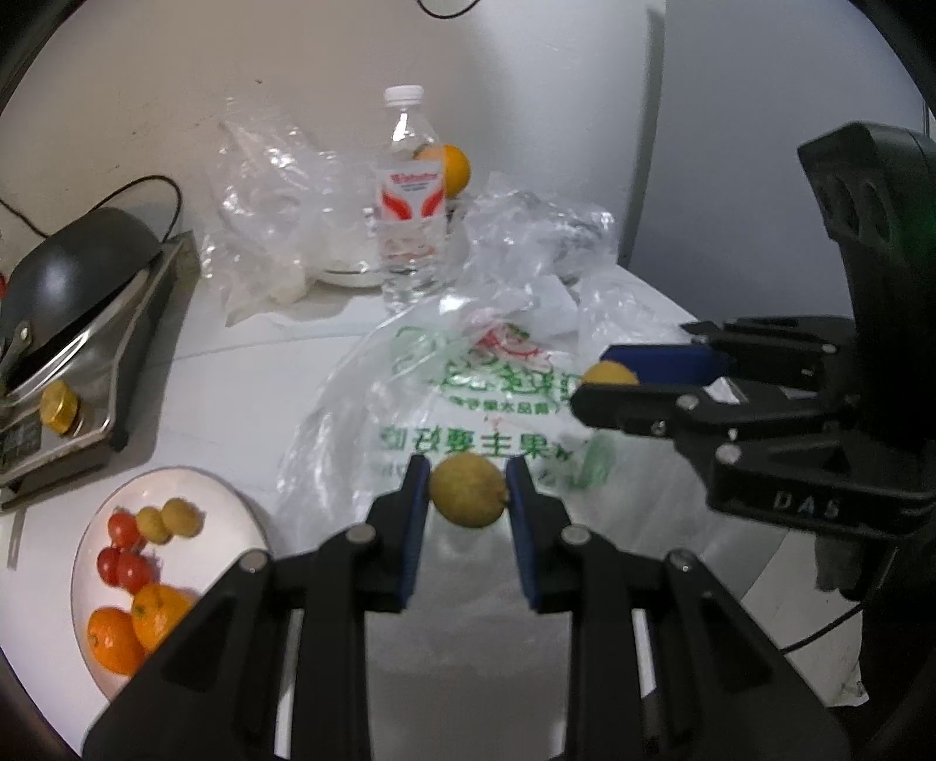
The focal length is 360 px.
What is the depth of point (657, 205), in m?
0.535
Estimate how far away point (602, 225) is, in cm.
27.5
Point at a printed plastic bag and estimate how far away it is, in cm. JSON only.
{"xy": [468, 375], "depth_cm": 28.4}
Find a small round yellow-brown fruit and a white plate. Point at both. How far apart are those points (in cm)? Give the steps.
Small round yellow-brown fruit: at (468, 498), depth ~ 10.4 cm
White plate: at (226, 527), depth ~ 16.9 cm
Difference in the image plane ~ 15.7 cm
Depth difference = 16.9 - 10.4 = 6.5 cm
Total distance = sqrt(difference in the image plane**2 + depth difference**2) = sqrt(15.7**2 + 6.5**2) = 17.0 cm
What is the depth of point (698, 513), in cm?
18.8
